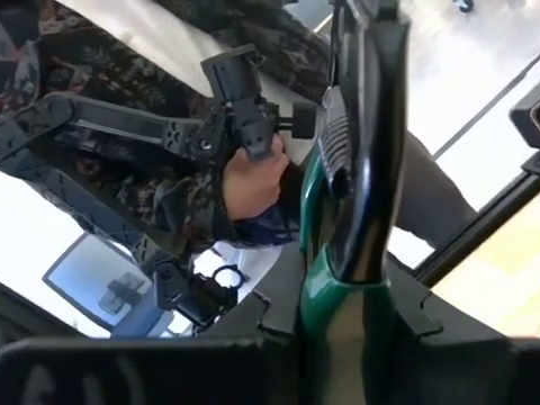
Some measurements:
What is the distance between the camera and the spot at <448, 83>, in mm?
2579 mm

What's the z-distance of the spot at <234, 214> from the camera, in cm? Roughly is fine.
60 cm

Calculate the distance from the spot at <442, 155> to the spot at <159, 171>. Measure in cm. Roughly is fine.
187 cm

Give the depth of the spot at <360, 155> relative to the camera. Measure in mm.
56 mm

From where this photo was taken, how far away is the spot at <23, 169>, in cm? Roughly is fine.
49 cm

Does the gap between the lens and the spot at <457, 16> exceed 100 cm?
yep

